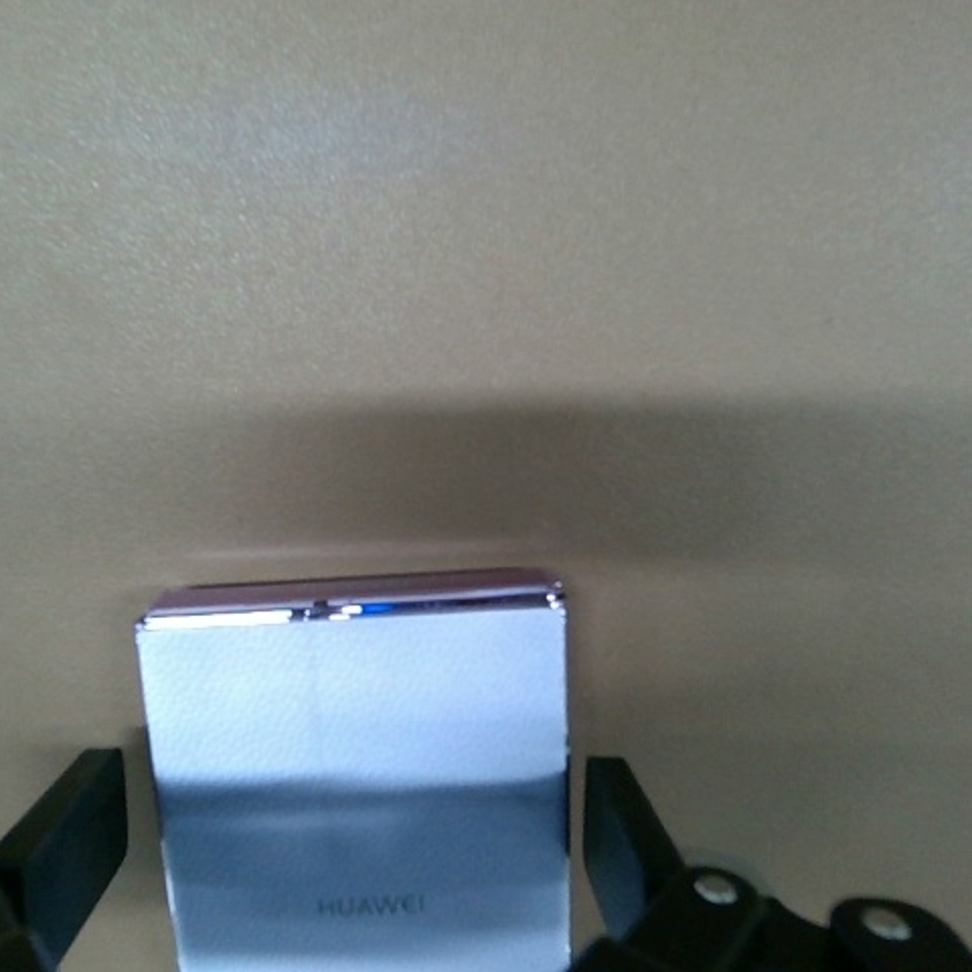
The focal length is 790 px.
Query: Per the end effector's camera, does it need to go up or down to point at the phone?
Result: Up.
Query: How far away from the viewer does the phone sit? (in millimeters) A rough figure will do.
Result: 135 mm.
